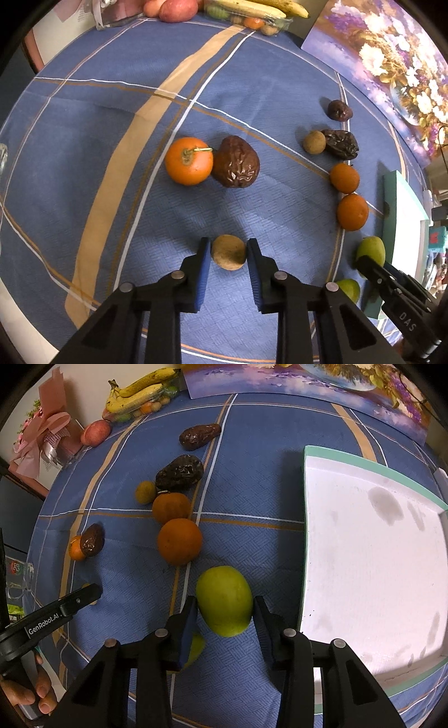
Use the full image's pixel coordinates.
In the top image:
<question>Tell me the distance between the camera and the small brown fruit at (228, 252). Round it. Don't use digits.</question>
<answer>Eleven centimetres.</answer>
<question>The point at (117, 197): more than 26 centimetres from the lens or not? Return a boolean.</question>
<answer>False</answer>
<question>how far away is the point at (300, 135) from the camera in this shot
Round it. Don't use digits.</question>
<answer>Seventeen centimetres.</answer>
<question>distance camera the point at (217, 201)
Round it. Don't use digits.</question>
<answer>Fourteen centimetres.</answer>
